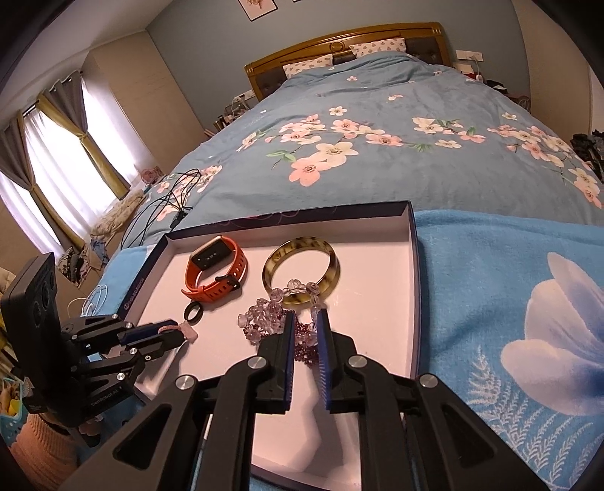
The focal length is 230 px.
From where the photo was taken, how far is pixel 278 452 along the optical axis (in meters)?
0.104

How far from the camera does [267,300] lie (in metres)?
0.168

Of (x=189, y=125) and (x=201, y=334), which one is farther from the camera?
(x=189, y=125)

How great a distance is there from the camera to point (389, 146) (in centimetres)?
41.0

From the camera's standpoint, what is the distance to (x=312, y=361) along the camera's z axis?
13.7 centimetres

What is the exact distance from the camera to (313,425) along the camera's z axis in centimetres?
11.1

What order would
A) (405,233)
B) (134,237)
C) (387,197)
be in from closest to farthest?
(405,233), (387,197), (134,237)

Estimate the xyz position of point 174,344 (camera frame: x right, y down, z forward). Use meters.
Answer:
(-0.112, 0.072, 0.172)

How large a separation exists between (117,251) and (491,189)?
1.216 metres

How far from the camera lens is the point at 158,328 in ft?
0.559

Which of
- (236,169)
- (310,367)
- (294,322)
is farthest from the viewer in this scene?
(236,169)

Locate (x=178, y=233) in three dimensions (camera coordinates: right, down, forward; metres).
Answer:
(-0.162, -0.037, 0.269)

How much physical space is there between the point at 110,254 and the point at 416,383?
229.4 cm

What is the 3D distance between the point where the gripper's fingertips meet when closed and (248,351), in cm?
5.8

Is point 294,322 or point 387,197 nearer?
point 294,322

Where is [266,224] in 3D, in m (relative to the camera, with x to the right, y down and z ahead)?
(-0.034, -0.034, 0.211)

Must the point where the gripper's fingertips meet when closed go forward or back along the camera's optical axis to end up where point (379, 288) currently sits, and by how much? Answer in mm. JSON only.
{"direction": "forward", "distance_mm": 25}

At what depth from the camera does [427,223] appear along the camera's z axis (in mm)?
166

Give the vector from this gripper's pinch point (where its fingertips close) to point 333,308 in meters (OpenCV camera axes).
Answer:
(0.020, -0.004, 0.028)

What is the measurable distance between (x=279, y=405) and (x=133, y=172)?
9.451 ft

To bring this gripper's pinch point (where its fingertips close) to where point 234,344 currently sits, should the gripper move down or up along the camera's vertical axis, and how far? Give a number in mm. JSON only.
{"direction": "down", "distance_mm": 27}

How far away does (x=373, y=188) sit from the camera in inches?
13.14

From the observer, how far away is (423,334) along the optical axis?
0.400ft

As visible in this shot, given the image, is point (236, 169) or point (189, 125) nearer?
point (236, 169)

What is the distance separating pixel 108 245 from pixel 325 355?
226.6 cm

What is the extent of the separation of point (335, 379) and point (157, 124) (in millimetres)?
2777

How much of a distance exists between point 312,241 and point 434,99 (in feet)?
2.783
